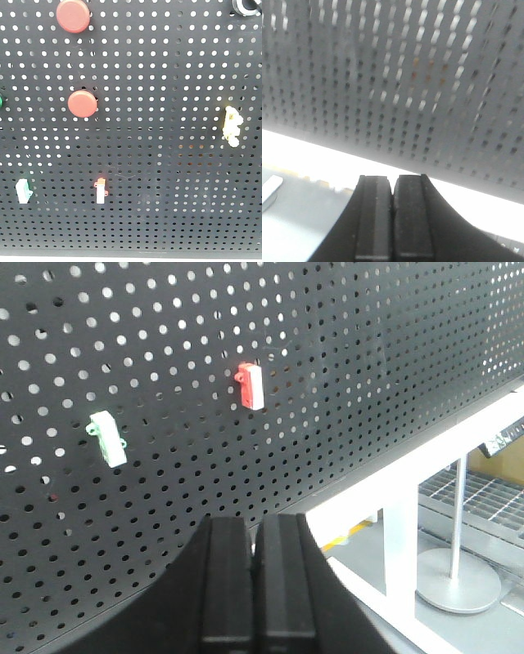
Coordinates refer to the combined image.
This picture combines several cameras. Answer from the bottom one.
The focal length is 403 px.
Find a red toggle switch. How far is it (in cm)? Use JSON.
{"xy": [251, 384], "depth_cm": 33.9}
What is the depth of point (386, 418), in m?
0.493
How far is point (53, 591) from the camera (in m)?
0.321
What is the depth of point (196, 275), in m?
0.308
